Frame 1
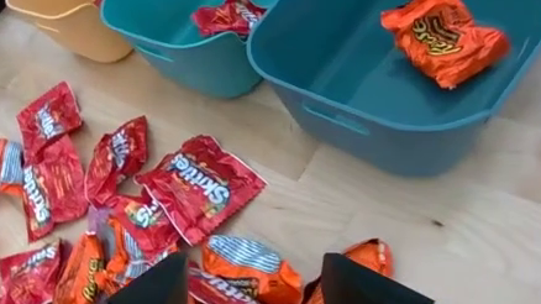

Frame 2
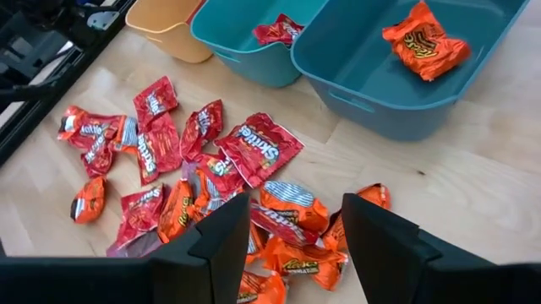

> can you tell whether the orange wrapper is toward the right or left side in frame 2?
Right
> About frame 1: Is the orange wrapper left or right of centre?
Right
